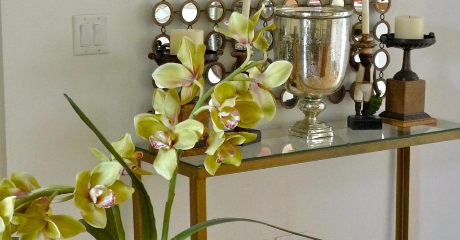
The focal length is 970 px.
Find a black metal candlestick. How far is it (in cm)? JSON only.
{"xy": [407, 50], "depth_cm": 270.6}
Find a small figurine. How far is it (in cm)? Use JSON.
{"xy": [365, 88], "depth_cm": 268.5}
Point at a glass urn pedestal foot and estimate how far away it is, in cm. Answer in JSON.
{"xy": [311, 121], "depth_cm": 260.7}
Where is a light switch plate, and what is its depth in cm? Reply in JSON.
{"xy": [93, 27], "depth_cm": 245.7}
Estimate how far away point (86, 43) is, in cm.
245.6
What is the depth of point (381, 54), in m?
2.875
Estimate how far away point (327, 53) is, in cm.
251.4
